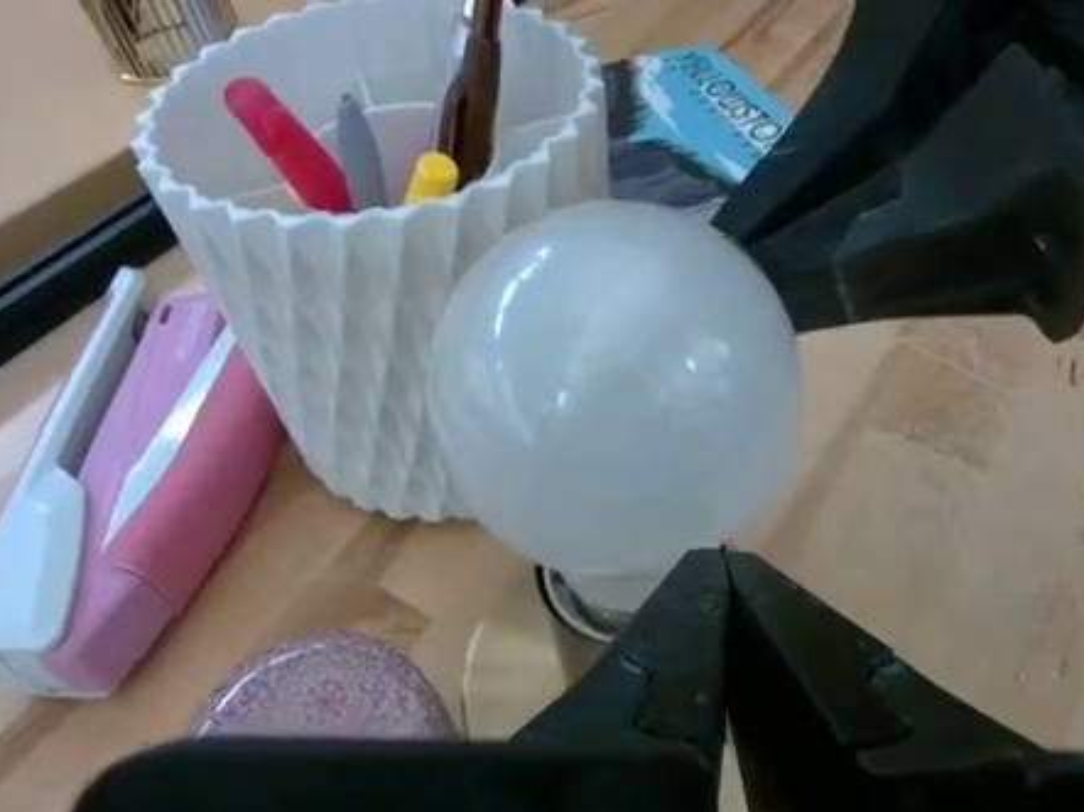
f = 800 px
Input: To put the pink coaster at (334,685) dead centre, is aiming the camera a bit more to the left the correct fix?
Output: yes
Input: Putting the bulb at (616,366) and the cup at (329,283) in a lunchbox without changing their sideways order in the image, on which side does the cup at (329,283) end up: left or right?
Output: left
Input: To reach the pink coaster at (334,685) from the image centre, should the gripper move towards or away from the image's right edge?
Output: away from
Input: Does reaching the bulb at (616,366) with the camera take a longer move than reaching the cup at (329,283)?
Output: no
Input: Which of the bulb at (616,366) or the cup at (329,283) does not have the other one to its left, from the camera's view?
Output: the cup
